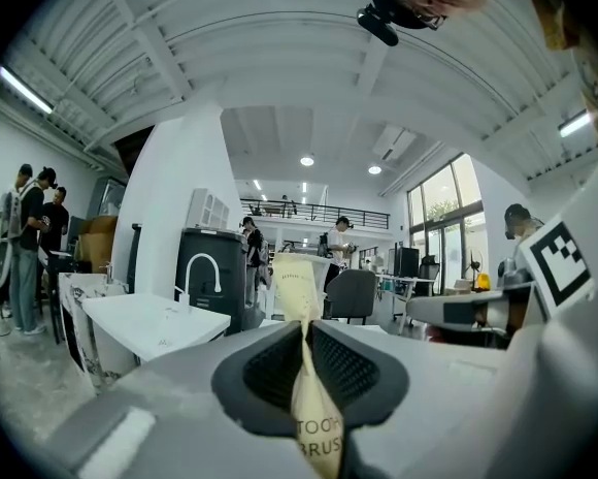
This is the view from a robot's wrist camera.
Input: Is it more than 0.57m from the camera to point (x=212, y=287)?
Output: yes
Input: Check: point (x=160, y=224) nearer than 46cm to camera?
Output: no
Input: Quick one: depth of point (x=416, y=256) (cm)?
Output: 201cm
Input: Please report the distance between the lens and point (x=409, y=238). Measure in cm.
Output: 517cm
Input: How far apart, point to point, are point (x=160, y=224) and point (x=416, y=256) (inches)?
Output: 117in
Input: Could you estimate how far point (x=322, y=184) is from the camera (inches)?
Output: 247in
